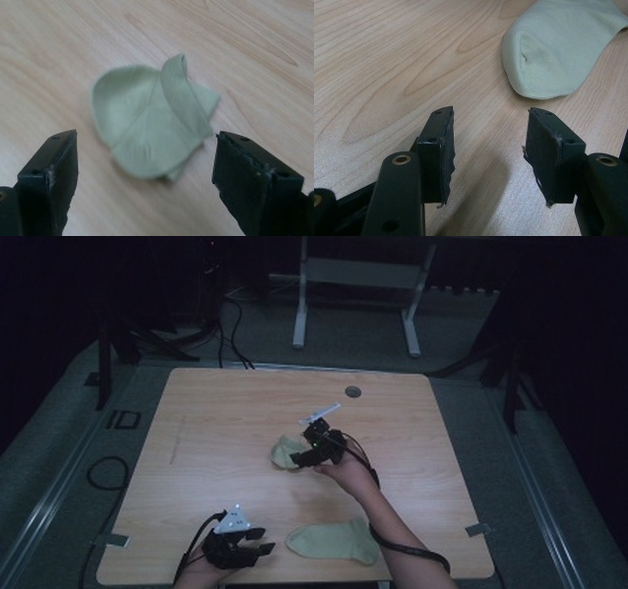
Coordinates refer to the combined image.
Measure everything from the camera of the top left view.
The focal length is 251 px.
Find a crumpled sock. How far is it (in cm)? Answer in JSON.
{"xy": [151, 123], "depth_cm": 18.8}
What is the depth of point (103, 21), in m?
0.235
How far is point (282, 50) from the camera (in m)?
0.211
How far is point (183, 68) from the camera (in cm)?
18.7
